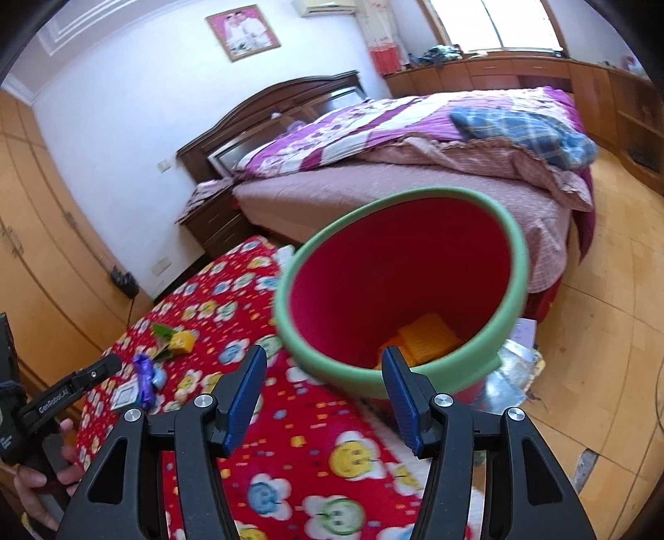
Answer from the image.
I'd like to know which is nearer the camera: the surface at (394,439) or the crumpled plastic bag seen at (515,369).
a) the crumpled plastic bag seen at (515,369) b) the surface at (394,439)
b
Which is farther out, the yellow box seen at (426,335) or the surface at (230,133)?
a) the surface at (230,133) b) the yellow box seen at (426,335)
a
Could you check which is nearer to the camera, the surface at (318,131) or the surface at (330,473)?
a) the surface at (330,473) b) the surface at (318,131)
a
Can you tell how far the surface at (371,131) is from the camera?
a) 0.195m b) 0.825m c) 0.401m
b
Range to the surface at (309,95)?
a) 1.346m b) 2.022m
b
